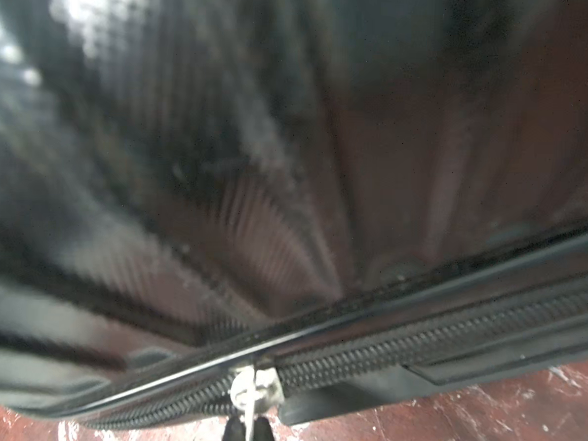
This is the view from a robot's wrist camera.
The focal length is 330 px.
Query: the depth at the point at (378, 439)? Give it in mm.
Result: 177
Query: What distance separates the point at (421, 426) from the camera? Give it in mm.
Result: 176
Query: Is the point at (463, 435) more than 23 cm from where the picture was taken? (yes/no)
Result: No
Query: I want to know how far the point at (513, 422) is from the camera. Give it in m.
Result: 0.171
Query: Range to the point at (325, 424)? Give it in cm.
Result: 18.4
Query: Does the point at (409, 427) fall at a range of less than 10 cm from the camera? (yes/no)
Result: No
